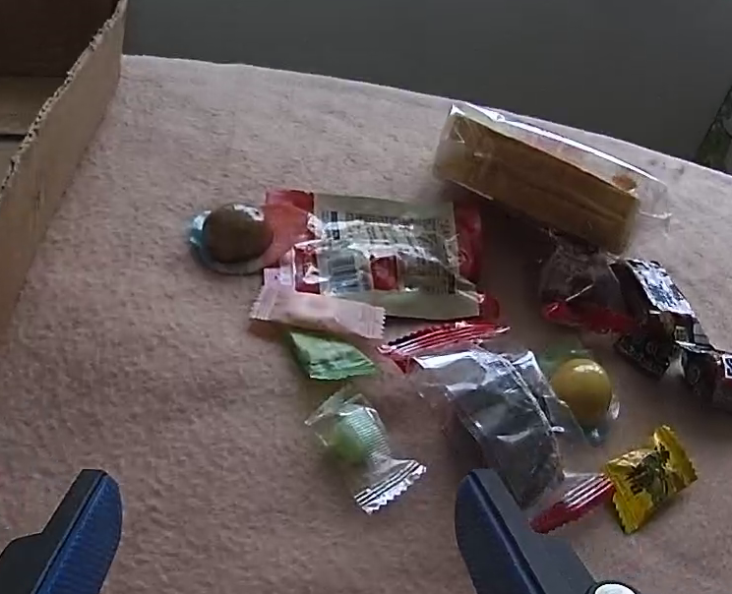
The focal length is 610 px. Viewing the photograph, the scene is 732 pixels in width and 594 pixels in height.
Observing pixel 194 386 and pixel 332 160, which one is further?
pixel 332 160

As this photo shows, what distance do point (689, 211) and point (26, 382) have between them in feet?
1.433

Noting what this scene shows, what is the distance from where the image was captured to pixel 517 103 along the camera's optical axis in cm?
91.7

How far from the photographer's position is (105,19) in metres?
0.304

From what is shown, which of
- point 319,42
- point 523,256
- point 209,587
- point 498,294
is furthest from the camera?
point 319,42

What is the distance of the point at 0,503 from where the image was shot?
14.5 cm

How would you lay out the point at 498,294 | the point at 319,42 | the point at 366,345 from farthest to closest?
the point at 319,42 > the point at 498,294 > the point at 366,345

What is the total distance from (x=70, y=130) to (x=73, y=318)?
8.5 cm

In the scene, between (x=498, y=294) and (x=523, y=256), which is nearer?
(x=498, y=294)

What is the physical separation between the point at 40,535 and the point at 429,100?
0.390 metres

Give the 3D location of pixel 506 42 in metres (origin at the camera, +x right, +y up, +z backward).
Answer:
(0.219, 0.381, -0.843)

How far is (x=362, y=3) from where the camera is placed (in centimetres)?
77.9

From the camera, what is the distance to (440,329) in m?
0.225

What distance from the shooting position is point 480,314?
9.84 inches

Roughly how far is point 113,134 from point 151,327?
0.482ft

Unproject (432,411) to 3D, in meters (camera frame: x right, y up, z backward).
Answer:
(0.024, -0.041, -0.215)

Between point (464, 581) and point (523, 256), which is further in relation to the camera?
point (523, 256)

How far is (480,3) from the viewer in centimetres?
79.5

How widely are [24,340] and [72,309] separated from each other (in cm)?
2.2

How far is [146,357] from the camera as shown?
0.196m

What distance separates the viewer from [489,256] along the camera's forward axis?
292 millimetres

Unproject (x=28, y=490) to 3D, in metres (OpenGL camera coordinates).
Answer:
(-0.098, -0.057, -0.151)

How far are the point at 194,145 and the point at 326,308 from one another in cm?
13.3
